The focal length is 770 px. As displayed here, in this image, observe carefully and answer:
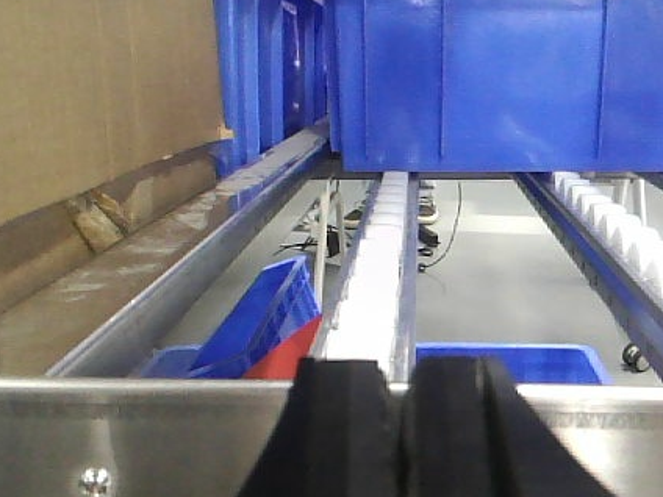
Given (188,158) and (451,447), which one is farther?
(188,158)

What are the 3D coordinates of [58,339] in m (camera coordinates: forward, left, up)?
(0.266, 0.089, -0.029)

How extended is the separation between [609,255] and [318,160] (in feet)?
1.191

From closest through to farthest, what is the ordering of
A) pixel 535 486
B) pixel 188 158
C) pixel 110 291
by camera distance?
1. pixel 535 486
2. pixel 110 291
3. pixel 188 158

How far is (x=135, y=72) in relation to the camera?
0.441 metres

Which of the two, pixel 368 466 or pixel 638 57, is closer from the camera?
pixel 368 466

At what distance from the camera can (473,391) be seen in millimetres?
105

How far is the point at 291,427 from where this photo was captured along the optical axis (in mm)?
95

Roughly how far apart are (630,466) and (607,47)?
509 millimetres

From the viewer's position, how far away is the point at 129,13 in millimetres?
433

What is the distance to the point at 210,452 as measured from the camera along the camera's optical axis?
0.675 feet

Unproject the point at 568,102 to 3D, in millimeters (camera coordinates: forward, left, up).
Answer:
(647, -203, 125)

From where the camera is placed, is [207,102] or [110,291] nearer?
[110,291]

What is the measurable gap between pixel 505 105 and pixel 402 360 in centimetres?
42.1

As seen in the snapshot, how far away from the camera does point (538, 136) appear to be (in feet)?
2.163

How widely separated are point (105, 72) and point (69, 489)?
0.809 feet

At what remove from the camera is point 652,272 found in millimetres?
401

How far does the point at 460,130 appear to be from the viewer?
672 mm

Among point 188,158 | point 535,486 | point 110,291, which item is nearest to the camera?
point 535,486

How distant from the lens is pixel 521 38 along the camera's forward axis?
2.075ft

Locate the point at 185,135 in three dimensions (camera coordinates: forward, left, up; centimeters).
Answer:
(57.5, 10.6, 8.3)

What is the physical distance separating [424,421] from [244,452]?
11.4cm

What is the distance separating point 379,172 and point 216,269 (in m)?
0.306
